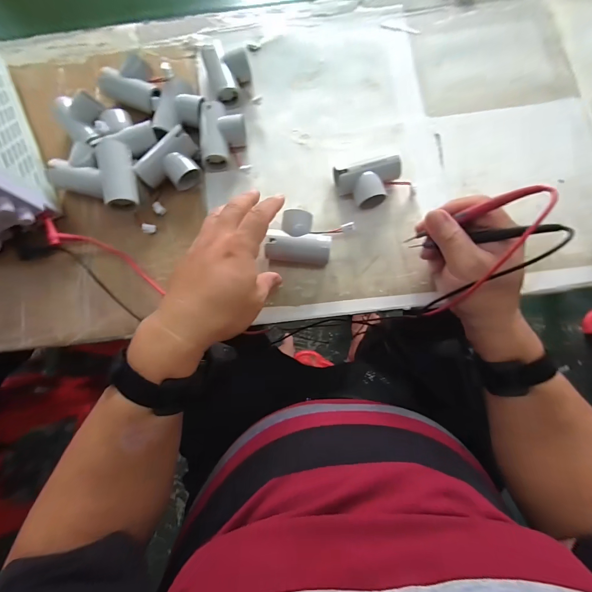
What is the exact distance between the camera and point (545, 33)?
1.331 ft

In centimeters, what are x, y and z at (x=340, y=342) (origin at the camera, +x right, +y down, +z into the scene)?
(15.6, 16.1, 106.8)

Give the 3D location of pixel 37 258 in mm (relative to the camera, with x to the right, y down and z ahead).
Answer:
(-315, -45, 372)

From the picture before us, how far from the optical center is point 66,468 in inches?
9.97

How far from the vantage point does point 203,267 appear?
0.854ft

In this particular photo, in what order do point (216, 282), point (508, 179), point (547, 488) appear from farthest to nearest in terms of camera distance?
point (508, 179) > point (547, 488) > point (216, 282)

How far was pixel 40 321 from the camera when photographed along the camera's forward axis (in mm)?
363

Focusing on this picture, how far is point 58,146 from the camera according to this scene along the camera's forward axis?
16.30 inches

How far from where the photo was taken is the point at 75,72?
0.425 m

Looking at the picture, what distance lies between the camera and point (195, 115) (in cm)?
37.3

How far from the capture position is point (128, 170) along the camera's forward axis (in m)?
0.349

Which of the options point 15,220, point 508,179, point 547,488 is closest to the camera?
point 547,488

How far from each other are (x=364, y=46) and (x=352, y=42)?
0.017m

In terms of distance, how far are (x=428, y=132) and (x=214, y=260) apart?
32.4cm

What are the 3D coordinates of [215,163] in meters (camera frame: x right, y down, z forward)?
(-0.102, -0.167, 0.386)

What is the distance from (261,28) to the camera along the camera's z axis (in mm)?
423

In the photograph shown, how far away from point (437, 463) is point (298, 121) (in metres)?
0.427

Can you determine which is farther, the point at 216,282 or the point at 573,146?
the point at 573,146

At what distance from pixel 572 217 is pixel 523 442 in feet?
0.879

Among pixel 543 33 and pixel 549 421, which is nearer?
pixel 549 421

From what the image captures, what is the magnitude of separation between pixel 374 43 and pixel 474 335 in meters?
0.404

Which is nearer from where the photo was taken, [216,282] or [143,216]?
[216,282]

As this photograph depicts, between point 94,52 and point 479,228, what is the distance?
0.563 meters
